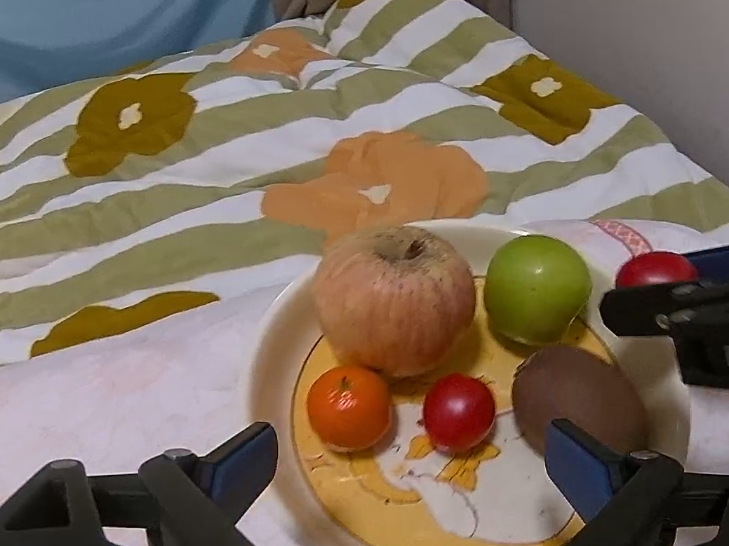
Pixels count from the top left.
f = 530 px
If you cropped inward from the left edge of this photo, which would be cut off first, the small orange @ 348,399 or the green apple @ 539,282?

The small orange

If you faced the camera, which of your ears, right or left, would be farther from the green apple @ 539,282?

Right

